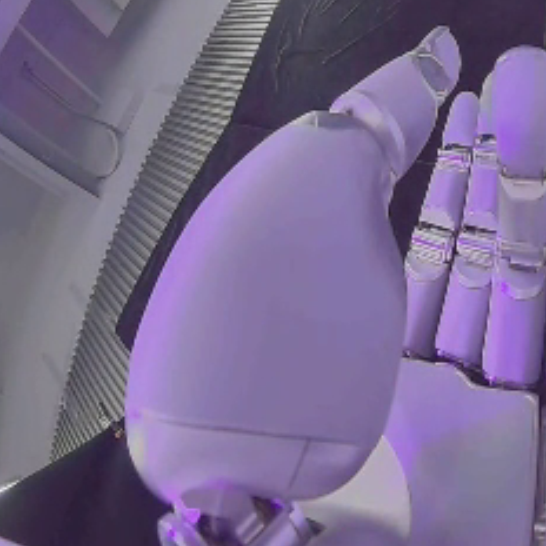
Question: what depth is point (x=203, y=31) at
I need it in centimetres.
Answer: 127.0 centimetres.

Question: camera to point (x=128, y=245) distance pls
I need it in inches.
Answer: 47.7 inches.

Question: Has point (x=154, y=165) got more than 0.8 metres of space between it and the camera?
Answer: Yes.

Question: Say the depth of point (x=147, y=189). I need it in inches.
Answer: 47.8 inches.

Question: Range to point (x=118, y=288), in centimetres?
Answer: 119.0 centimetres.

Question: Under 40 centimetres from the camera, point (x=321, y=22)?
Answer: No.

